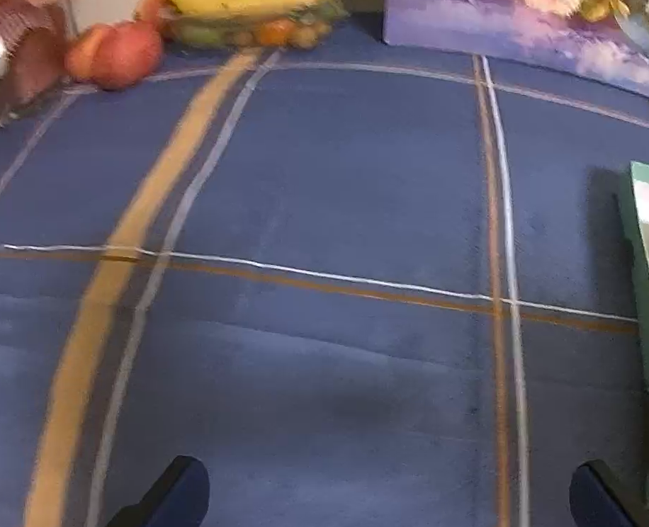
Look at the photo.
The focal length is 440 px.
1. Can you tell how far the point at x=572, y=40 is from the camera?
A: 21 cm
B: 34 cm
B
2. Is the gap between the camera and the point at x=407, y=445 smaller than 40 cm?
A: Yes
B: No
A
3. Range to the point at x=477, y=137?
A: 16 cm
B: 9 cm
C: 53 cm
D: 29 cm
D
4. Given the point at x=251, y=490 and the point at x=398, y=246, return the one closer to the camera.
A: the point at x=398, y=246
B: the point at x=251, y=490
B
5. camera distance: the point at x=472, y=241 less than the point at x=412, y=441?
A: Yes
B: No
B
6. Could you tell me how far apart the point at x=251, y=490 and the point at x=412, y=441 really are?
A: 7 cm
B: 14 cm
A
7. how far is it the point at x=407, y=445 to the point at x=572, y=40
A: 89 cm
B: 194 cm
C: 40 cm
D: 426 cm
C
